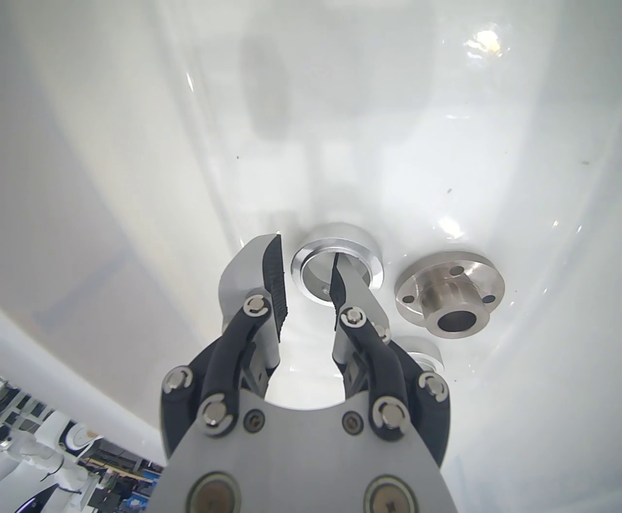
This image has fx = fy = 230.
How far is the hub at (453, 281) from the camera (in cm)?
11.8
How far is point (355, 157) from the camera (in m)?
0.099
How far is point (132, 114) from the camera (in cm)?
10.3
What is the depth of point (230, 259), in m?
0.149
